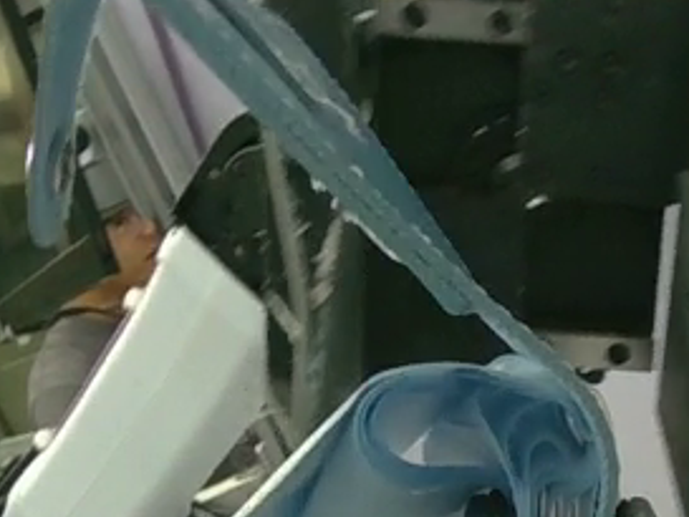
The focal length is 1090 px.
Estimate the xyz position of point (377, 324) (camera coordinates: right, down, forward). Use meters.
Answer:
(0.009, 0.016, 0.265)

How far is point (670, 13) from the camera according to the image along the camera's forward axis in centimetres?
24.5

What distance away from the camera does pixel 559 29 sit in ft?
0.819

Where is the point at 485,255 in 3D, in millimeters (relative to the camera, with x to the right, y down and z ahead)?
(35, -1, 268)

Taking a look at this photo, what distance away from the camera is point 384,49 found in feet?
0.864

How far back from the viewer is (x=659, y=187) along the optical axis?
0.254 m

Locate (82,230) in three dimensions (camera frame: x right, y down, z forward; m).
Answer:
(-0.146, -0.014, 0.686)

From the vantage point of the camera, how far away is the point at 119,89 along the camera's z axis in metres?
0.801

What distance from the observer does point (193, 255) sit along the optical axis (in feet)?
1.295

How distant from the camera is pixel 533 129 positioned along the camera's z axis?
0.255 meters

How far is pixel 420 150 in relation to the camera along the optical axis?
0.879 ft

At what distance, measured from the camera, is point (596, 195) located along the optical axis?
10.11 inches
